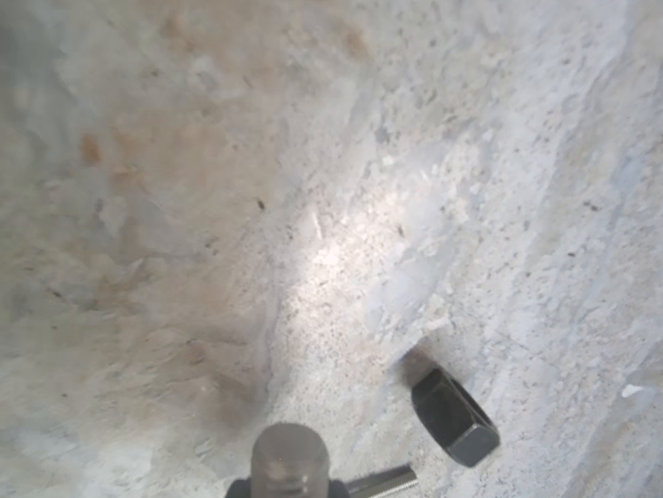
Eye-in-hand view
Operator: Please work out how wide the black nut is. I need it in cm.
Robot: 1.4
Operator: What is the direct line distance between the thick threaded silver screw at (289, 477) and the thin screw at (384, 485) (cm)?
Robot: 6.4
